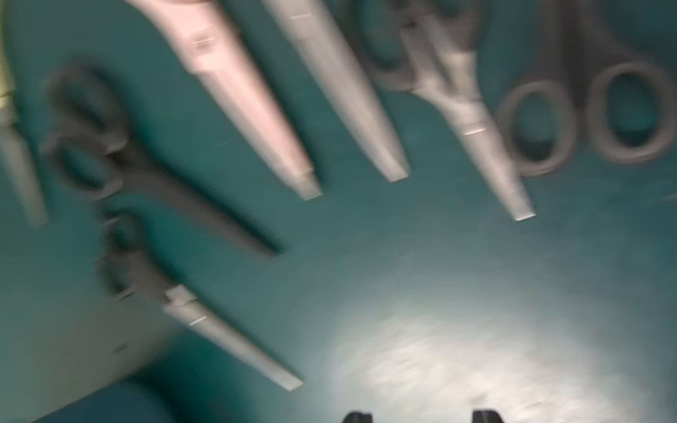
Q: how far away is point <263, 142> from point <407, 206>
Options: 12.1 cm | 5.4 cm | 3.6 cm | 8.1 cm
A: 8.1 cm
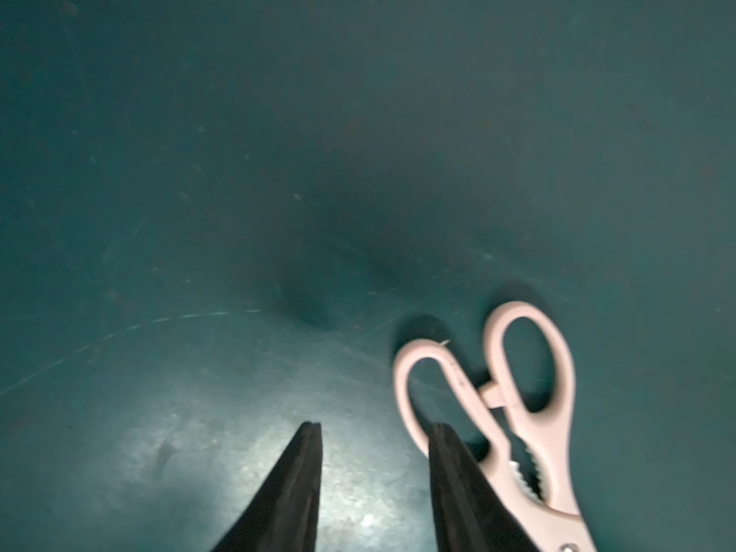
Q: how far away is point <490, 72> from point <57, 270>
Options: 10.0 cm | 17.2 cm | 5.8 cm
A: 17.2 cm
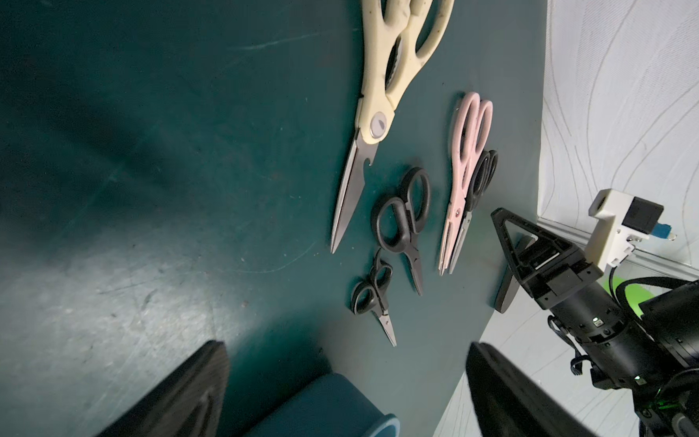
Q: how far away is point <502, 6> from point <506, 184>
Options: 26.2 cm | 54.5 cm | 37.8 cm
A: 26.2 cm
